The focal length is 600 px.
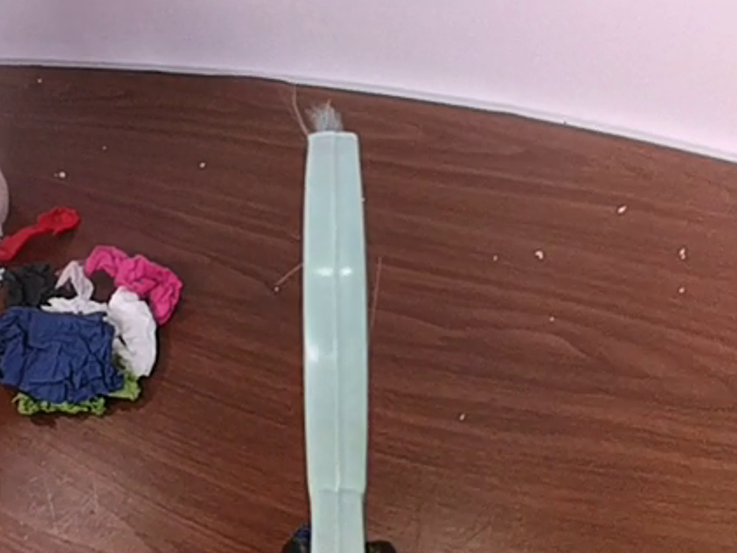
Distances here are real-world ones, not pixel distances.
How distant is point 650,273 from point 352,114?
28.7 cm

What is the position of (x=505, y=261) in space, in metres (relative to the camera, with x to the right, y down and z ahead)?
(0.094, -0.010, 0.401)

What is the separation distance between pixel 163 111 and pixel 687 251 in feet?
1.576

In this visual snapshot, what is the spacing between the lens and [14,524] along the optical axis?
286 millimetres

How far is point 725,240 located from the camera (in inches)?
15.98

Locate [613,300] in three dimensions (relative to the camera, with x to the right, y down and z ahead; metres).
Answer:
(0.165, 0.017, 0.377)

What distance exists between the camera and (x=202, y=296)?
39.2 centimetres

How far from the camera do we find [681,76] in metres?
0.453

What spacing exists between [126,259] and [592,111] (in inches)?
16.39

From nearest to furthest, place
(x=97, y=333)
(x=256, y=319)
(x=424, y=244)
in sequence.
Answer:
(x=97, y=333)
(x=256, y=319)
(x=424, y=244)

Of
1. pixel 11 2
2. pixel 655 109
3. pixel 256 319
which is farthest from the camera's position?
pixel 11 2

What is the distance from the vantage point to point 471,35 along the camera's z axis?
1.610 ft

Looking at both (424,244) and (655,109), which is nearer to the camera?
(424,244)

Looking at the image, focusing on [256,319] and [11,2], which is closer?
[256,319]

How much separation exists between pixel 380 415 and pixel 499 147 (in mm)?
258

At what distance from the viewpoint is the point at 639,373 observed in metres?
0.340

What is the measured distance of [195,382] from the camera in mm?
349

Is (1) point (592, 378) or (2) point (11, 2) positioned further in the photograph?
(2) point (11, 2)

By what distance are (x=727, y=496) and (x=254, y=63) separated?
0.557 meters

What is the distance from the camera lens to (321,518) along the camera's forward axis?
87mm

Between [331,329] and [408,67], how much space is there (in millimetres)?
490

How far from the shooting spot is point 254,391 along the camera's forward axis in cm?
34.5

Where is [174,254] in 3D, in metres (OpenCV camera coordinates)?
(-0.141, -0.016, 0.417)
